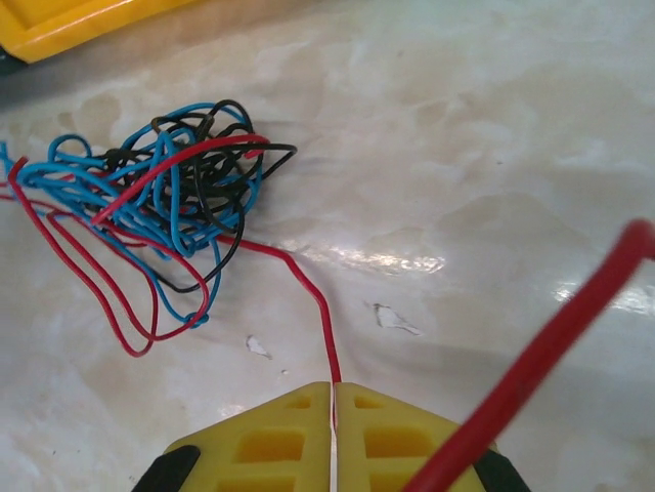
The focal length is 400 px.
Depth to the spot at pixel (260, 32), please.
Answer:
152 mm
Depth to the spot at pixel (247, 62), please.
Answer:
154 mm
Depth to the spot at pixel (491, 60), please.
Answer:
123 mm
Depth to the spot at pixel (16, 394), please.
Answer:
197 mm
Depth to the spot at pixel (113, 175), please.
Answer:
121 mm
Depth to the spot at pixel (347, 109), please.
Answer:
139 mm
